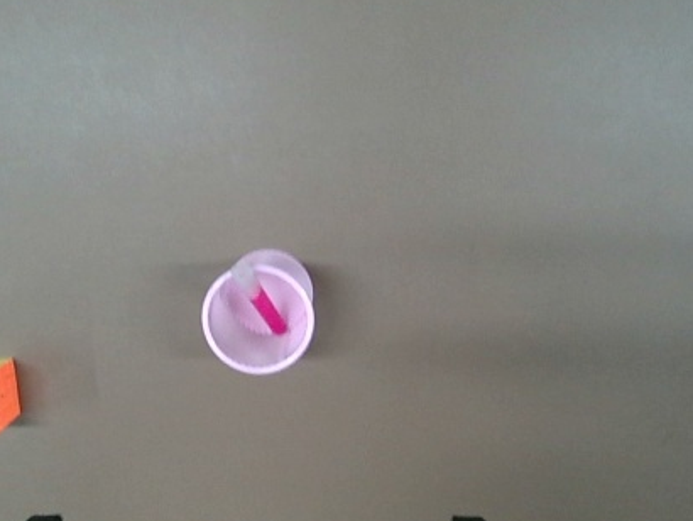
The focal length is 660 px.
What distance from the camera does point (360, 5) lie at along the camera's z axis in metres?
0.58

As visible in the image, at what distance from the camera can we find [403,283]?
617 millimetres

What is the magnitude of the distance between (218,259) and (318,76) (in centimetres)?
18.7

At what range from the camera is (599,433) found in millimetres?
644

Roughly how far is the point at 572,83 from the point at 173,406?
1.552 feet

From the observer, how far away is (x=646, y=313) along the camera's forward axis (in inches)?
24.68

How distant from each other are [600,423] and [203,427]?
0.39 meters

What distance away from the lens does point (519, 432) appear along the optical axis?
2.108 ft

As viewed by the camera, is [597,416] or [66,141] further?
[597,416]

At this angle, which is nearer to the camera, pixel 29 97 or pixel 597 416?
pixel 29 97

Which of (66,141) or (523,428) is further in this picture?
(523,428)

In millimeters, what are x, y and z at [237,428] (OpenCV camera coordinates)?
(-109, 168, 636)

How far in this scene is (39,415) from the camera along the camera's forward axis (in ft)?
2.07

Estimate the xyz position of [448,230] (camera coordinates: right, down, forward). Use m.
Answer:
(0.092, -0.026, 0.611)

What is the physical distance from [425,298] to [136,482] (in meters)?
0.35

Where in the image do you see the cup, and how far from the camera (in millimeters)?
(259, 323), 612 millimeters

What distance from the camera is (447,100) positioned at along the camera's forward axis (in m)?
0.59

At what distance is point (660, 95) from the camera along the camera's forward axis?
0.60 meters
